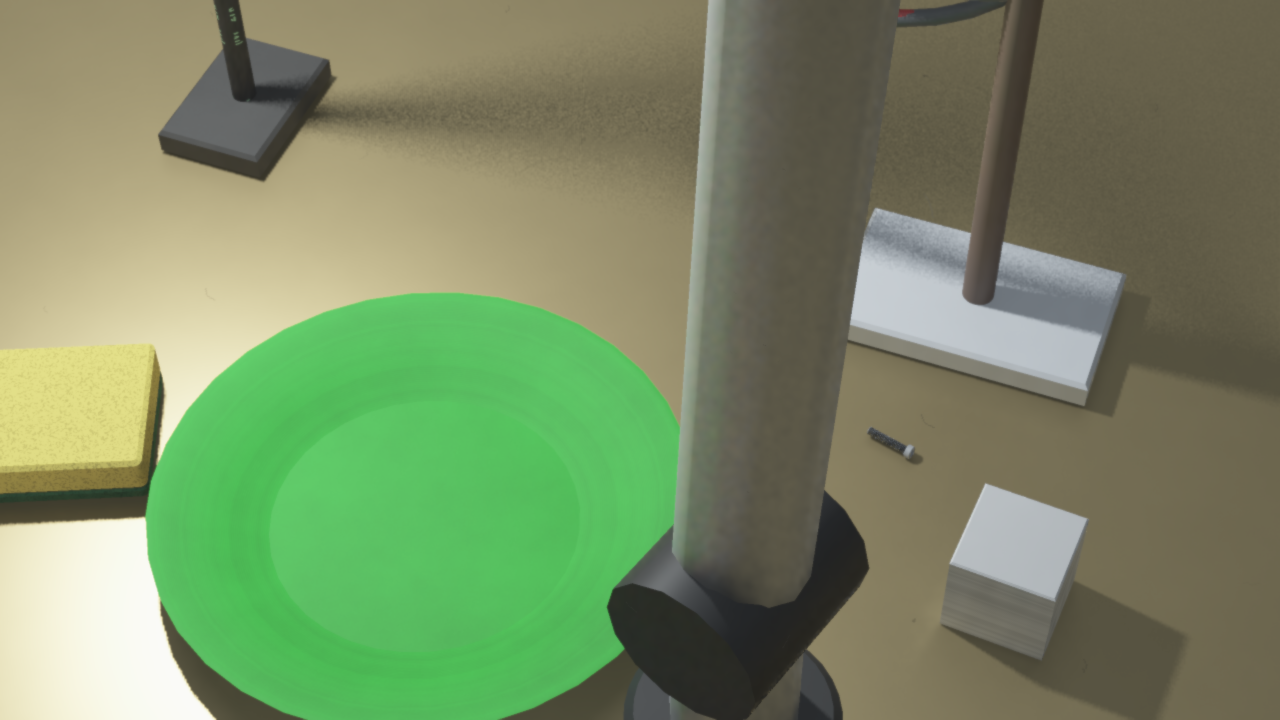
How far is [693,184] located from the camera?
3.709 feet

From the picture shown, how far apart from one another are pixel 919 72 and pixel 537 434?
316 millimetres

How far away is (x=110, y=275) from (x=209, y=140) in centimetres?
9.1

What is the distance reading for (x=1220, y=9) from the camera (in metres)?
1.21

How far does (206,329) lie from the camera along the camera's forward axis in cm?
107.0

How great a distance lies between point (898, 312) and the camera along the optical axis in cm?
105.3

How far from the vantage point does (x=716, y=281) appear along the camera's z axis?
26.08 inches

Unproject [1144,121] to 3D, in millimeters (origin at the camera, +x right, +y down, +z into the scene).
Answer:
(263, -124, 1158)

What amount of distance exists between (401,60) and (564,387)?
257mm

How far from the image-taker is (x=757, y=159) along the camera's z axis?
24.14 inches

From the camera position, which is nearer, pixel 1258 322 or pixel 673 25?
pixel 1258 322

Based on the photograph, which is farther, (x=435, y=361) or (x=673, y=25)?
(x=673, y=25)

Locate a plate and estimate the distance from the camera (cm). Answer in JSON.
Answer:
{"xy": [412, 509], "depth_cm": 99.4}

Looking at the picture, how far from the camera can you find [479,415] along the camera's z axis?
3.375ft

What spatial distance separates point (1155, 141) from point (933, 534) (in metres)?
0.28

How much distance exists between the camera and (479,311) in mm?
1048

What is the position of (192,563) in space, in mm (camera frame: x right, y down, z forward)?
(-194, 88, 961)

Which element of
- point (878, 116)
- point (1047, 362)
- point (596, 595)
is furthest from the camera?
point (1047, 362)
